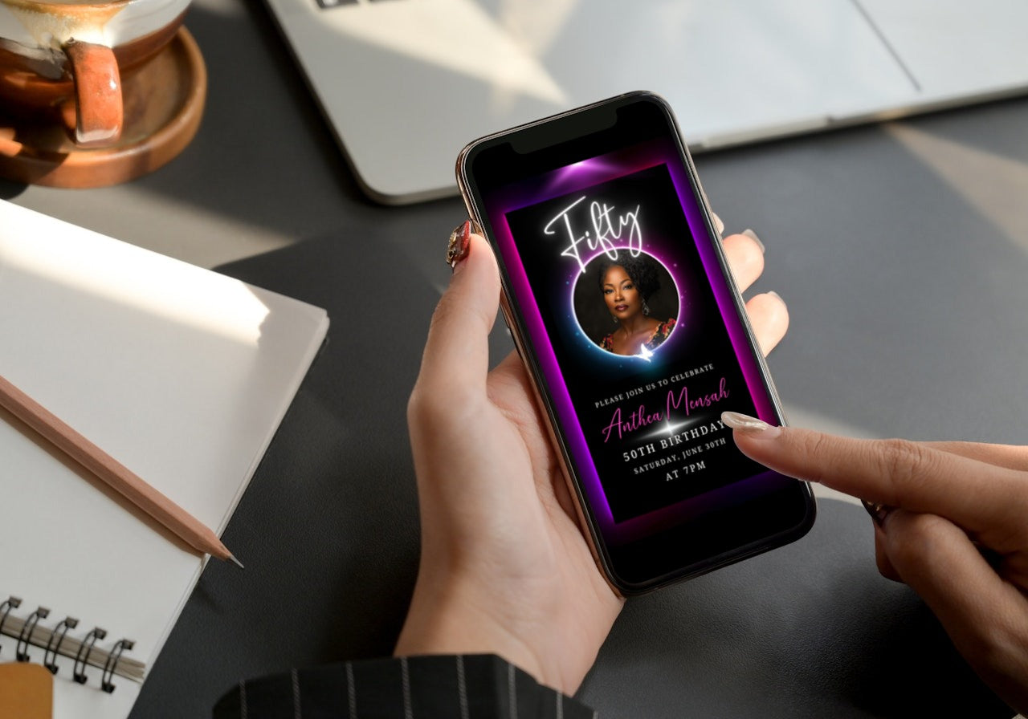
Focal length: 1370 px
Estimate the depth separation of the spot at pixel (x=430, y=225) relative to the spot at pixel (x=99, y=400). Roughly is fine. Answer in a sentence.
I'd say 3 inches.
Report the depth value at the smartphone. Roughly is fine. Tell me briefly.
About 16 inches from the camera.
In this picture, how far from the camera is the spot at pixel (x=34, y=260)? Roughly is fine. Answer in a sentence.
The depth is 16 inches.
